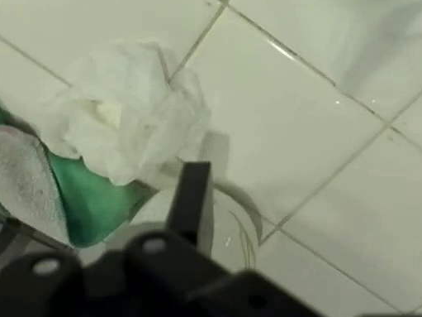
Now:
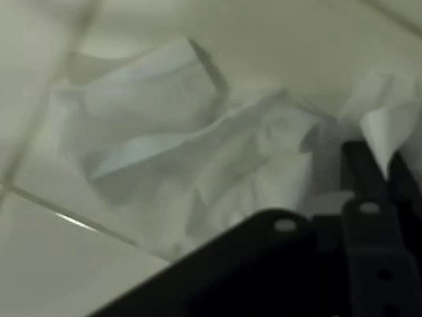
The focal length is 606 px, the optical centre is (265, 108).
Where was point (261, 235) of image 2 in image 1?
on the gripper
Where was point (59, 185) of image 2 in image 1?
[305, 233]
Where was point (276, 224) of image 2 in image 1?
on the gripper
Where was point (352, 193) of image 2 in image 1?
on the gripper
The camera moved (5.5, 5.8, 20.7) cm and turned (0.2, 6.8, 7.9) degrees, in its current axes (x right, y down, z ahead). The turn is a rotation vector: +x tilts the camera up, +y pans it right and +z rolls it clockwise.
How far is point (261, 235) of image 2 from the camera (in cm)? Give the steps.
Same point in image 1: it moves with the camera, so can't triangulate
Depth by eye ~ 11.5 cm
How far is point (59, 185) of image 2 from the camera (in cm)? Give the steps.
Same point in image 1: (305, 233)
Lens distortion: small
With the camera's turn undone = (305, 233) rotated by (-0.2, -6.8, -7.9) degrees = (250, 233)
Shift in x = 250 - 59 = 191 px
Pixels from centre = 250 - 265 = -15 px
Depth = (focal length * move right - pixels from centre * move ahead) / shift = (606 * 5.5 - (-15) * 20.7) / 191 = (3333 - (-310.5)) / 191 = 3643.5 / 191 = 19.1 cm
